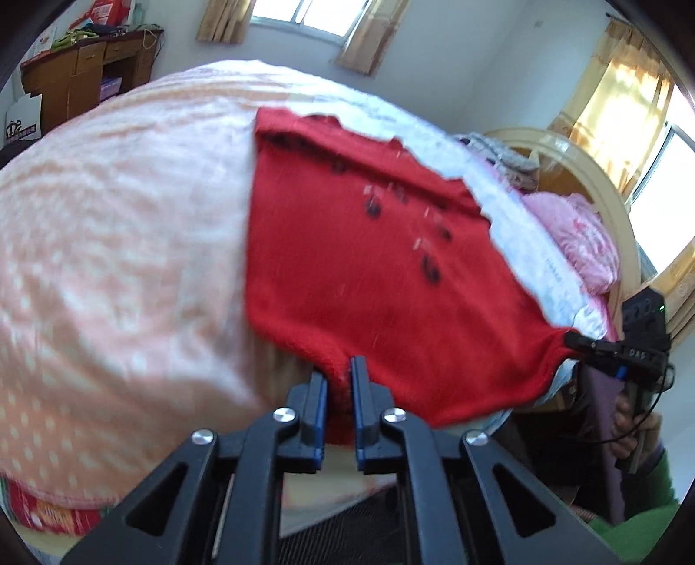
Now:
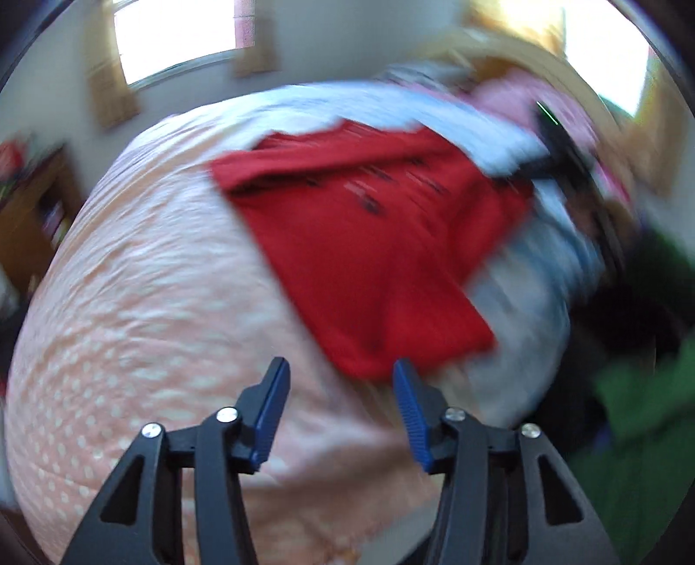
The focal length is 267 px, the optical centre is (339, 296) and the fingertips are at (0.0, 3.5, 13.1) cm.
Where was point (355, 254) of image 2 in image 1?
[332, 235]
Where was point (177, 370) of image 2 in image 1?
[118, 234]
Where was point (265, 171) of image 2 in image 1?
[302, 134]
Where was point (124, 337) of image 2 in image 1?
[99, 189]
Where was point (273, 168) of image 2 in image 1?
[311, 136]
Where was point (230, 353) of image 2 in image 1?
[169, 247]
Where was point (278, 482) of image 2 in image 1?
[128, 379]
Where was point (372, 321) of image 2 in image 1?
[309, 295]
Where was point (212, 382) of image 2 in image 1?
[136, 259]
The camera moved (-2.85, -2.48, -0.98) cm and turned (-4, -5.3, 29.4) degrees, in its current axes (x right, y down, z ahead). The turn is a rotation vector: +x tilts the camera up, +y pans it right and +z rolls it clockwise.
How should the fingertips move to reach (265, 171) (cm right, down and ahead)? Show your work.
In image 1: (302, 134)
Lens distortion: too large to triangulate
Depth by eye ≈ 26.9 cm
Right of the camera ≈ -8.3 cm
Down from the camera ≈ -14.2 cm
Offset = (right, down, depth) − fingertips = (-8.3, -14.2, 26.9) − (0.0, 3.5, 13.1) = (-8.3, -17.7, 13.8) cm
Is that point where the fingertips would close? no
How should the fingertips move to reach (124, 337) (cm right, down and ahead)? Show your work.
In image 1: (99, 189)
Lens distortion: large, but it has little effect on this depth
With the camera's turn undone = (99, 189) rotated by (4, 5.3, -29.4) degrees = (113, 296)
Shift in y = 296 − 337 = -41 px
Pixels from centre = 296 − 296 = 0 px
Depth = (focal length × move down − pixels from centre × move ahead) / shift = (267 × (-2.48) − 0 × (-0.98)) / (-41) = (-662.16 − 0) / (-41) = -662.16 / (-41) = 16.2 cm
Right of the camera ≈ -17.3 cm
Down from the camera ≈ 3.2 cm
Offset = (right, down, depth) − fingertips = (-17.3, 3.2, 16.2) − (0.0, 3.5, 13.1) = (-17.3, -0.3, 3.1) cm
Is that point where the fingertips would close? no
